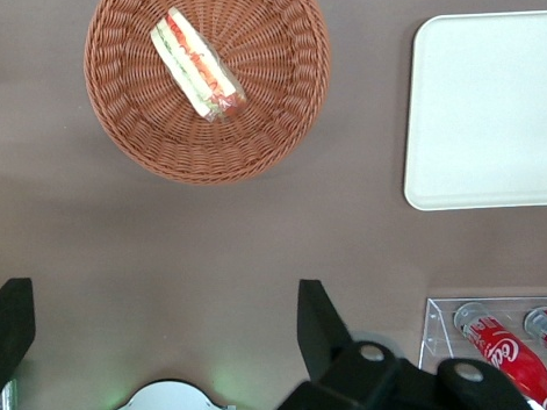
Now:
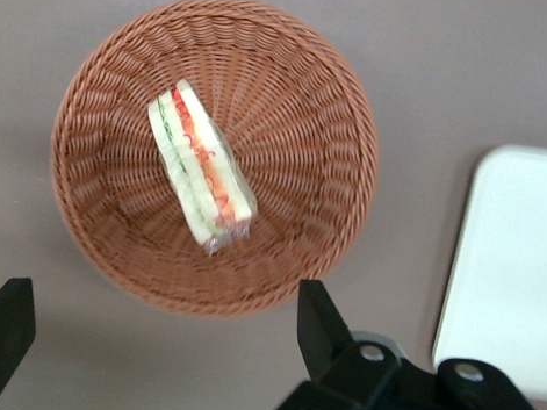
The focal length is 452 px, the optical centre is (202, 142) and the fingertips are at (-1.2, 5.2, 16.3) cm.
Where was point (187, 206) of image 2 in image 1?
[190, 93]
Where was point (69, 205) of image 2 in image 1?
[106, 117]
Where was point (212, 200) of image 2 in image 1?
[206, 86]
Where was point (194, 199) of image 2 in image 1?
[194, 88]
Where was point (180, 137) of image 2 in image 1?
[177, 49]
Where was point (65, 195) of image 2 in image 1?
[102, 110]
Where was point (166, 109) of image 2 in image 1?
[164, 32]
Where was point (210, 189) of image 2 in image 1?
[204, 79]
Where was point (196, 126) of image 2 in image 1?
[187, 38]
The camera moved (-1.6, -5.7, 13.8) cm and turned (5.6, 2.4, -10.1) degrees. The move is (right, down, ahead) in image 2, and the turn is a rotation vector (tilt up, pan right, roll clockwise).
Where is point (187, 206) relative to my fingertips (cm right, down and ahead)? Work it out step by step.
In image 1: (190, 93)
Lens distortion: small
With the camera's turn undone = (190, 93) rotated by (-5.6, -2.4, 10.1) degrees = (176, 134)
Shift in y = 134 - 206 = -72 px
Pixels from centre = 134 - 142 = -8 px
Depth = (focal length × move down - pixels from centre × move ahead) / shift = (452 × (-5.7) - (-8) × 13.8) / (-72) = (-2576.4 - (-110.4)) / (-72) = -2466 / (-72) = 34.2 cm
Right of the camera = (x - centre x) × depth / focal length = (187 - 202) × 34.2 / 452 = -1.1 cm
Down from the camera = (y - centre y) × depth / focal length = (206 - 142) × 34.2 / 452 = 4.8 cm
From the fingertips = (right, down, depth) - fingertips = (-1.1, 4.8, 34.2) - (-1.2, 5.2, 16.3) = (0.1, -0.4, 17.9) cm
Between the fingers? no
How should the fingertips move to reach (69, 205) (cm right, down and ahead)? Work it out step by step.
In image 1: (106, 117)
Lens distortion: small
With the camera's turn undone = (106, 117) rotated by (-5.6, -2.4, 10.1) degrees = (88, 143)
Shift in y = 143 - 205 = -62 px
Pixels from centre = 143 - 142 = 1 px
Depth = (focal length × move down - pixels from centre × move ahead) / shift = (452 × (-5.7) - 1 × 13.8) / (-62) = (-2576.4 - 13.8) / (-62) = -2590.2 / (-62) = 41.8 cm
Right of the camera = (x - centre x) × depth / focal length = (69 - 202) × 41.8 / 452 = -12.3 cm
Down from the camera = (y - centre y) × depth / focal length = (205 - 142) × 41.8 / 452 = 5.8 cm
From the fingertips = (right, down, depth) - fingertips = (-12.3, 5.8, 41.8) - (-1.2, 5.2, 16.3) = (-11.1, 0.6, 25.5) cm
Between the fingers? no
